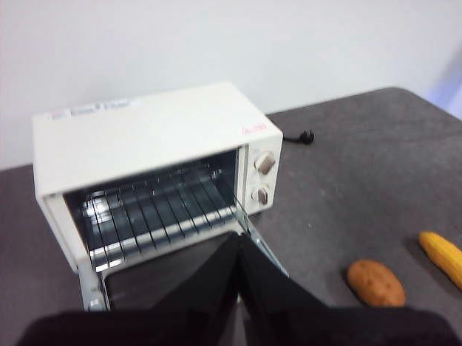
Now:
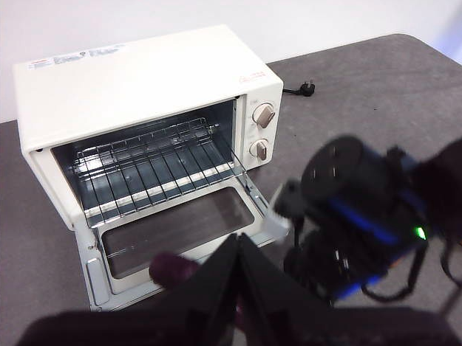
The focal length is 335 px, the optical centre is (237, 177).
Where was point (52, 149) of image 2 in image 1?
[63, 194]
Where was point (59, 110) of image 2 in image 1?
[73, 157]
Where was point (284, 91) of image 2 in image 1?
[285, 139]
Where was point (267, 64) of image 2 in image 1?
[268, 116]
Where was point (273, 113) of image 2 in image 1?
[273, 161]
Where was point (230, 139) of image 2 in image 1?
[232, 184]
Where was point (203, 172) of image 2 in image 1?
[206, 215]
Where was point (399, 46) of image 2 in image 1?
[394, 99]
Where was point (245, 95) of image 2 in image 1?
[247, 145]
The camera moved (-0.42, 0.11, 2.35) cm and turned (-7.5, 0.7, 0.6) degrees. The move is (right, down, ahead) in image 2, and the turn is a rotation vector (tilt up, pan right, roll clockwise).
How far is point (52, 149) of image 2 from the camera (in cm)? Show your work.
Match in image 1: (63, 194)
Lens distortion: small
Corrected for the turn = (63, 194) rotated by (7.5, -0.7, -0.6) degrees = (57, 152)
Shift in x = 57 - 52 = 5 px, too small to triangulate
Estimated depth ≈ 41.9 cm
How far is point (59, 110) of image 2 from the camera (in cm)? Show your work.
Match in image 1: (73, 157)
Lens distortion: small
Corrected for the turn = (73, 157) rotated by (7.5, -0.7, -0.6) degrees = (65, 114)
Shift in x = 65 - 59 = 6 px, too small to triangulate
Estimated depth ≈ 44.1 cm
